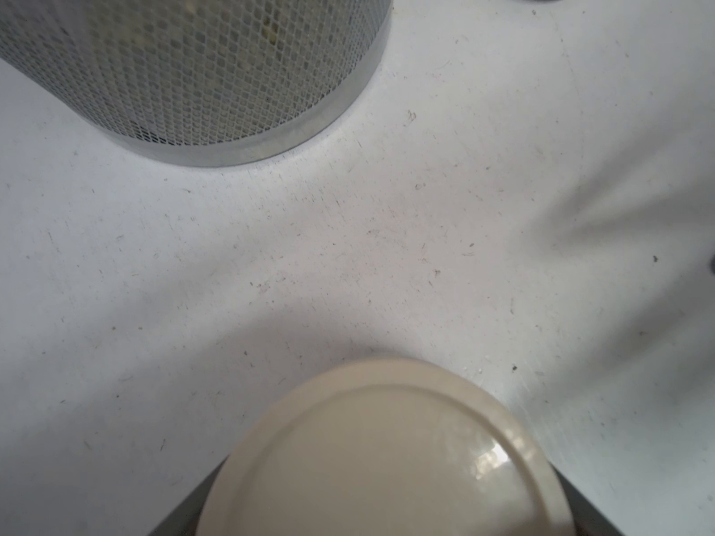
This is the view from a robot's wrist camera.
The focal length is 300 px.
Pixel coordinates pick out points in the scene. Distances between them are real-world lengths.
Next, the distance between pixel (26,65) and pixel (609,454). 26.7 cm
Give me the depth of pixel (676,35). 17.5 cm
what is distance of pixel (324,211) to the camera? 15.5 cm
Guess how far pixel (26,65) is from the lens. 10.7 cm
